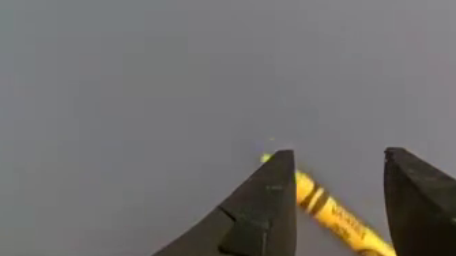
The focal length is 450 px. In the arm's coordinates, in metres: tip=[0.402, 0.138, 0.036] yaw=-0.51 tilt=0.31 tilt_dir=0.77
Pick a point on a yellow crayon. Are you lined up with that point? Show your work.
Yellow crayon: at (316, 202)
Where the gripper would land: (314, 149)
Gap right in the picture ≈ 0.001 m
Gap up in the picture ≈ -0.018 m
Picture right, in the arm's axes = (cos(yaw), sin(yaw)) = (cos(-0.51), sin(-0.51)) = (0.873, -0.488)
Picture up, in the arm's axes = (-sin(yaw), cos(yaw)) = (0.488, 0.873)
Move = gap right · picture right + gap up · picture up = 0.001 · (0.873, -0.488) + (-0.018) · (0.488, 0.873) = (-0.008, -0.016) m
Target = tip + move = (0.402, 0.138) + (-0.008, -0.016) = (0.394, 0.122) m
Length of the move = √((-0.008)² + (-0.016)²) = 0.018 m
Lined up (within 0.02 m)? 0.018 < 0.02, so yes
